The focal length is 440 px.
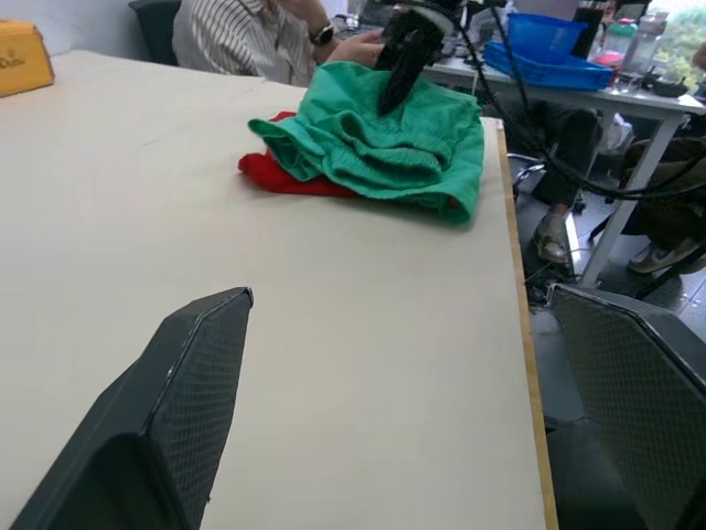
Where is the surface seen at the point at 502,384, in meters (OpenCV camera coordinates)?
(0.081, 0.066, 0.237)

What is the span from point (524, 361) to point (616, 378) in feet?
0.625

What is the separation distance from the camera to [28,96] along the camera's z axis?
585mm

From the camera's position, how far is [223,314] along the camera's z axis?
82 mm

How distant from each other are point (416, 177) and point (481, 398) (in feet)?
0.728

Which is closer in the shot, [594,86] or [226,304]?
[226,304]

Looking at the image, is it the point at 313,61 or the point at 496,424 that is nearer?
the point at 496,424

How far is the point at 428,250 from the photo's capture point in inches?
13.47

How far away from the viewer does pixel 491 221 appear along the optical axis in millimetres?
393

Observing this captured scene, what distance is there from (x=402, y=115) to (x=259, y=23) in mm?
631

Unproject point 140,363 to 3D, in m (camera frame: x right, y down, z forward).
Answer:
(-0.032, 0.015, 0.065)

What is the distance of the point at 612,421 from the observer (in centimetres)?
7.6

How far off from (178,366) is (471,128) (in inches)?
18.56

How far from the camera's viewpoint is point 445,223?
1.247ft

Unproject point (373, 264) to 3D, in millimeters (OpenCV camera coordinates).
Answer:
(14, 0, 314)

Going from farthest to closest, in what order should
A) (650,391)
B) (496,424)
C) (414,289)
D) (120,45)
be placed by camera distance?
1. (120,45)
2. (414,289)
3. (496,424)
4. (650,391)

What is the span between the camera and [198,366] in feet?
0.226

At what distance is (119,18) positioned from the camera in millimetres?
813

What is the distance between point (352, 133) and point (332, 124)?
0.021 metres

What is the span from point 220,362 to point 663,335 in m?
0.075

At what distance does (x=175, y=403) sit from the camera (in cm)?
6.1

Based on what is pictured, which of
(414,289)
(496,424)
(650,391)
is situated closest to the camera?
(650,391)

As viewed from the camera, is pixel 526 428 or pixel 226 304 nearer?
pixel 226 304
